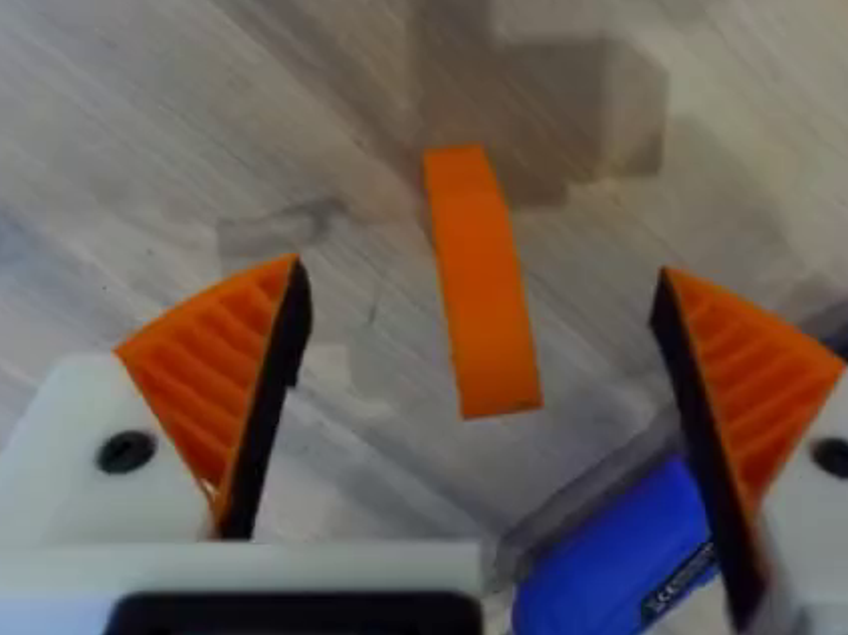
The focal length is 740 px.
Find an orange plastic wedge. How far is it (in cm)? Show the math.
Location: (489, 326)
Edge pixels: (443, 285), (518, 274)
Apparent span = sqrt((518 - 443)^2 + (285 - 274)^2) = 76 px
True span: about 1.8 cm
Depth = focal length * true span / apparent span = 740 * 1.8 / 76 = 17.5 cm
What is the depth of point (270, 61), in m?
0.223
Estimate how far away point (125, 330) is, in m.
0.251
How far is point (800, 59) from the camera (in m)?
0.241
